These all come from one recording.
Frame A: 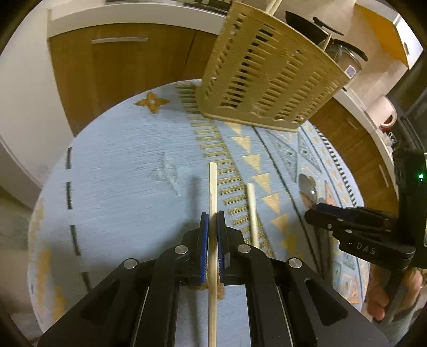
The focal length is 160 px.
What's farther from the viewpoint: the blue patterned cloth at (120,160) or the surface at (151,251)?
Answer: the blue patterned cloth at (120,160)
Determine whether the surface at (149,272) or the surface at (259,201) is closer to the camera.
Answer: the surface at (149,272)
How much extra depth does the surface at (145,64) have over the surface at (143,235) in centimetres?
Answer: around 19.1 cm
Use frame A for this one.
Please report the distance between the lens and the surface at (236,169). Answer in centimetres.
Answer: around 18.2 cm
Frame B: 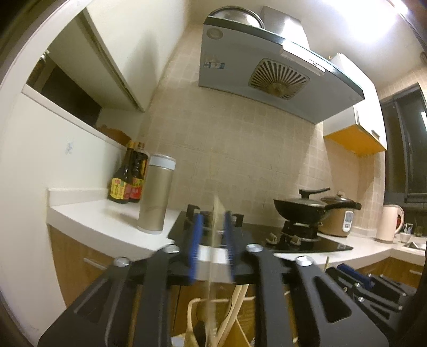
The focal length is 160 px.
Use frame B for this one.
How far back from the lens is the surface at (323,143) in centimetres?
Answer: around 103.5 cm
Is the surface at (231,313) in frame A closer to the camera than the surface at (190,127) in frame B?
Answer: yes
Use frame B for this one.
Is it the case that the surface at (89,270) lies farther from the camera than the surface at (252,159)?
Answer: no
